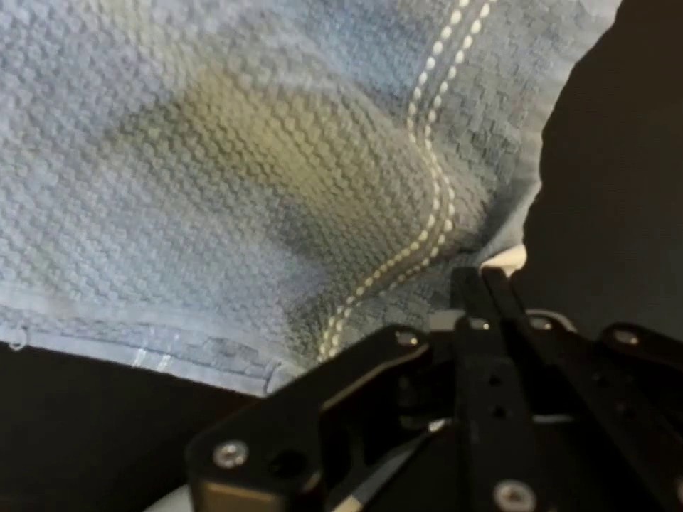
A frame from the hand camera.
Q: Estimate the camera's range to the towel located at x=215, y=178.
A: 17.5 cm.
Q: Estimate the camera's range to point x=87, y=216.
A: 17.1 cm.
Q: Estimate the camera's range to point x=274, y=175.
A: 17.9 cm.
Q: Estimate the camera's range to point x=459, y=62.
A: 17.5 cm.
